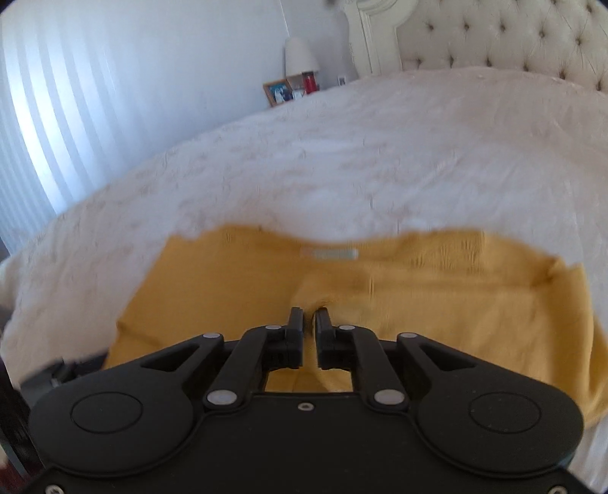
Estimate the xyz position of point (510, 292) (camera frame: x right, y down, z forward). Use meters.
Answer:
(0.158, 0.032, 0.175)

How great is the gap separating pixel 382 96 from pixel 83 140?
4.102 feet

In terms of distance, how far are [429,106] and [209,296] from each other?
683 millimetres

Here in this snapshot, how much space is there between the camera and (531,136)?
397 millimetres

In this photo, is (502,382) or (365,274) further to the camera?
(365,274)

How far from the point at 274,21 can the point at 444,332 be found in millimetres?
1771

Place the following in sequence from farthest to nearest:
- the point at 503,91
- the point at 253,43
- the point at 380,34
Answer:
the point at 253,43 → the point at 380,34 → the point at 503,91

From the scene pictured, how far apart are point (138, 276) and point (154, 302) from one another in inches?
2.89

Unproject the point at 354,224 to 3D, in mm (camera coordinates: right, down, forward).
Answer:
(48, -28, 287)

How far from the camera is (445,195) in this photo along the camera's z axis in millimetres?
299

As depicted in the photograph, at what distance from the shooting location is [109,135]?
965 millimetres

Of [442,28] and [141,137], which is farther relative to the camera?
[141,137]

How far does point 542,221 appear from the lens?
8.91 inches

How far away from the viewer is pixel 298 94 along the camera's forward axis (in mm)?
1294

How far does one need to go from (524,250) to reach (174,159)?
0.719 meters

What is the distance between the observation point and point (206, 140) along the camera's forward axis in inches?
26.67

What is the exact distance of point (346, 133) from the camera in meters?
0.544

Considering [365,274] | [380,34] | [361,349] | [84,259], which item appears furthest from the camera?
[380,34]

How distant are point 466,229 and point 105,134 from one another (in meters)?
1.386

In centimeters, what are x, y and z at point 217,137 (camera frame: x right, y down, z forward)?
(-23.9, -30.2, 67.8)

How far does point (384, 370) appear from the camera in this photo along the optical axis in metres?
0.068

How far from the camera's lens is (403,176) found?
0.353 m

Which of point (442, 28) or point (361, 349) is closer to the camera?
point (361, 349)
